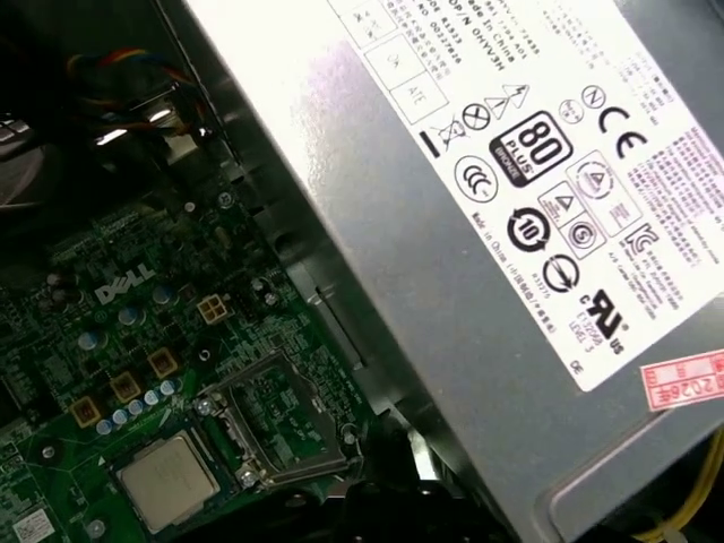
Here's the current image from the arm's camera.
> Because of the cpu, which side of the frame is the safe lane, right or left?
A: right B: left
A
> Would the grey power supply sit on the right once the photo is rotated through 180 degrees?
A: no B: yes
A
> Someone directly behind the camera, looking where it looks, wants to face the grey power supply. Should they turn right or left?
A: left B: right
B
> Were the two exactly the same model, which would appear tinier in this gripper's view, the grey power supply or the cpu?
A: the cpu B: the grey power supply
A
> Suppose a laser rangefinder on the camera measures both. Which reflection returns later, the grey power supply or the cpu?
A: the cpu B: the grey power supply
A
